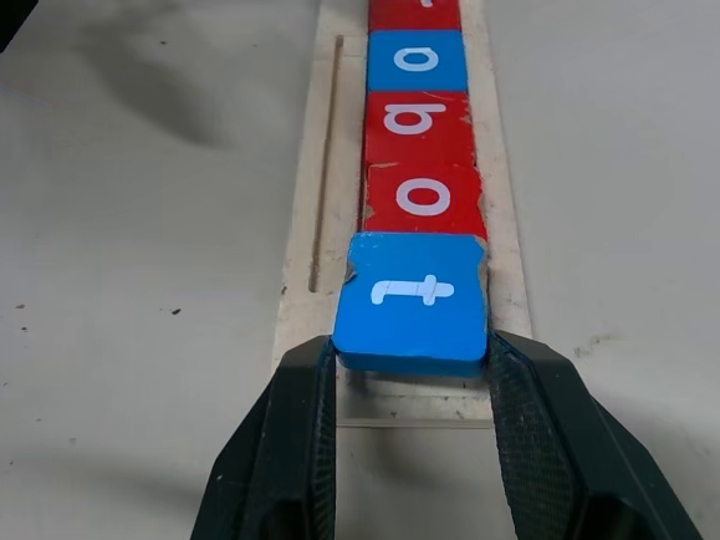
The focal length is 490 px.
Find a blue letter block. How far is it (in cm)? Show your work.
Location: (413, 297)
Opposite edges: (340, 299), (485, 307)
Size in pixels = sqrt((485 - 340)^2 + (307 - 299)^2) = 145 px
Actual size ≈ 2.8 cm
Distance from the camera = focal length * actual size / size in pixels = 490 * 2.8 / 145 = 9.5 cm
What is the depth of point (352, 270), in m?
0.10
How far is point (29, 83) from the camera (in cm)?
17.5
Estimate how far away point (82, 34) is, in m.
0.19
